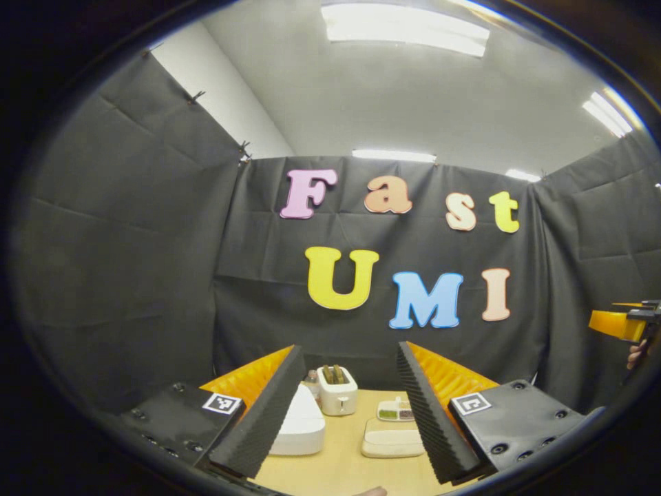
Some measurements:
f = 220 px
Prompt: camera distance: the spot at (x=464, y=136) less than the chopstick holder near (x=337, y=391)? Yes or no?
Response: No.

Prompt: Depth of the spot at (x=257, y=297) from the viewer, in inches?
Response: 20.9 in.

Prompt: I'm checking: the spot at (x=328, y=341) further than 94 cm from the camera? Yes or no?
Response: No.

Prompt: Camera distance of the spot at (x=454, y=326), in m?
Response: 0.446 m.

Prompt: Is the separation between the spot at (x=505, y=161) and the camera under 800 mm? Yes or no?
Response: No.

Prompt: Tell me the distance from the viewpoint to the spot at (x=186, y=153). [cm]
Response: 42.4 cm.

